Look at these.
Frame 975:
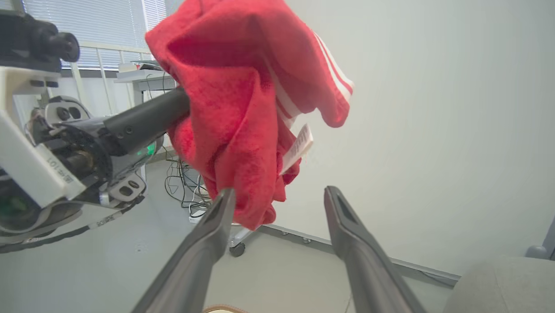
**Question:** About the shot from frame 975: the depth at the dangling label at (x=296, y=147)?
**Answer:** Approximately 150 mm

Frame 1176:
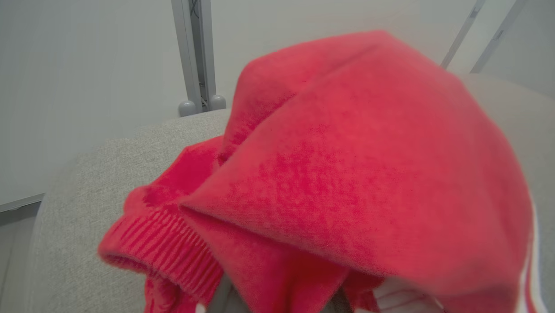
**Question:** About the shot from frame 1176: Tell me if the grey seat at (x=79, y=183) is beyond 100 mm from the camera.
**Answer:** Yes

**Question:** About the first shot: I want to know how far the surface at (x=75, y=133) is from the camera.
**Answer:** Approximately 133 mm

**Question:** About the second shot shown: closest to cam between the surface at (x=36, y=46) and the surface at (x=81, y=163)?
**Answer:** The surface at (x=81, y=163)

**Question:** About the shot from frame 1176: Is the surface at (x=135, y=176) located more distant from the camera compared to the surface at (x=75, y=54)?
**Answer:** No

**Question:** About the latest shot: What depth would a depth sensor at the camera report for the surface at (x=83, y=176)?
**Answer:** Approximately 186 mm

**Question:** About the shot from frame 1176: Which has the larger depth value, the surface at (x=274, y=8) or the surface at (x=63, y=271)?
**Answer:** The surface at (x=274, y=8)

